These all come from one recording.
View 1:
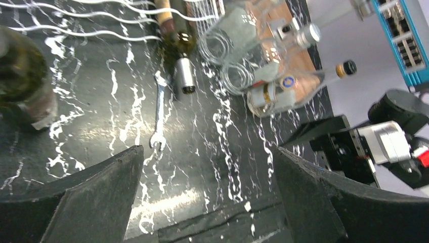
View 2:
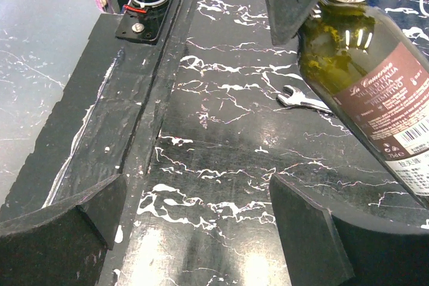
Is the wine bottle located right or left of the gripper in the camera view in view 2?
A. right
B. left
A
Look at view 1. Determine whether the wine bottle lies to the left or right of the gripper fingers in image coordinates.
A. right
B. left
B
